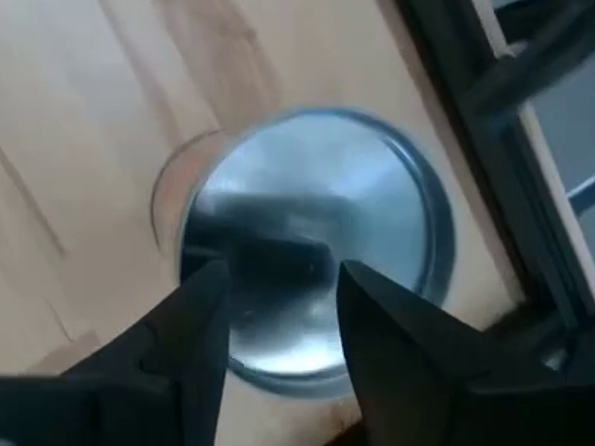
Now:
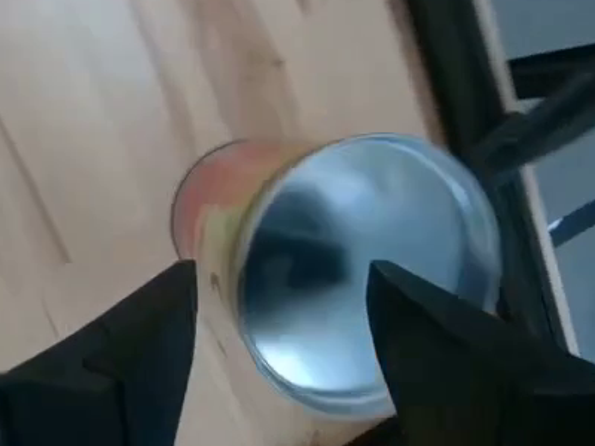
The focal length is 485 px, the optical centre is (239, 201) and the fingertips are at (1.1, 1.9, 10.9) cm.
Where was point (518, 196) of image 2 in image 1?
[520, 144]
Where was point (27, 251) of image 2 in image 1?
[23, 249]
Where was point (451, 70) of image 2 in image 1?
[433, 20]
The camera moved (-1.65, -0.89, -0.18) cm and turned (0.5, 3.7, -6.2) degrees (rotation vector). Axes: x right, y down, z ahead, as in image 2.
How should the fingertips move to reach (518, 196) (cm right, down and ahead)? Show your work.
Match in image 1: (520, 144)
Lens distortion: small
Corrected for the turn = (520, 144) rotated by (-0.5, -3.7, 6.2) degrees = (484, 178)
Disparity in x = 484 - 518 = -34 px
Pixels from centre = 484 - 239 = 245 px
Depth = (focal length * move right - pixels from centre * move ahead) / disparity = (485 * (-1.65) - 245 * (-0.18)) / (-34) = (-800.25 - (-44.1)) / (-34) = -756.15 / (-34) = 22.2 cm
Right of the camera = (x - centre x) * depth / focal length = (518 - 239) * 22.2 / 485 = 12.8 cm
Down from the camera = (y - centre y) * depth / focal length = (196 - 201) * 22.2 / 485 = -0.2 cm
From the fingertips = (right, down, depth) - fingertips = (12.8, -0.2, 22.2) - (1.1, 1.9, 10.9) = (11.7, -2.1, 11.3) cm
Between the fingers? no
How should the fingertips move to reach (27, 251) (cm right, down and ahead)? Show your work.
Match in image 1: (23, 249)
Lens distortion: small
Corrected for the turn = (23, 249) rotated by (-0.5, -3.7, 6.2) degrees = (-20, 229)
Disparity in x = -20 - 27 = -47 px
Pixels from centre = -20 - 239 = -259 px
Depth = (focal length * move right - pixels from centre * move ahead) / disparity = (485 * (-1.65) - (-259) * (-0.18)) / (-47) = (-800.25 - 46.62) / (-47) = -846.87 / (-47) = 18.0 cm
Right of the camera = (x - centre x) * depth / focal length = (27 - 239) * 18.0 / 485 = -7.9 cm
Down from the camera = (y - centre y) * depth / focal length = (251 - 201) * 18.0 / 485 = 1.9 cm
From the fingertips = (right, down, depth) - fingertips = (-7.9, 1.9, 18.0) - (1.1, 1.9, 10.9) = (-9.0, 0.0, 7.1) cm
Between the fingers? no
